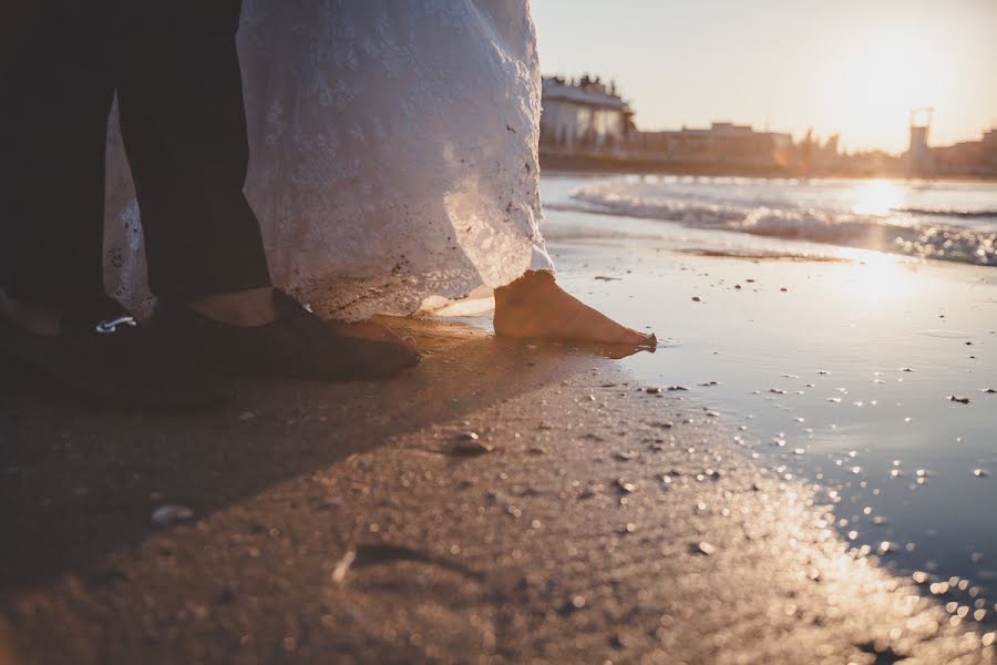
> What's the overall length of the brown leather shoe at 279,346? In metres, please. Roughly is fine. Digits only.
0.3
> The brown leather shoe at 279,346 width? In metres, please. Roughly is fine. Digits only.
0.1
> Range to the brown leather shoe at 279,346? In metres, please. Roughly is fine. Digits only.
1.3
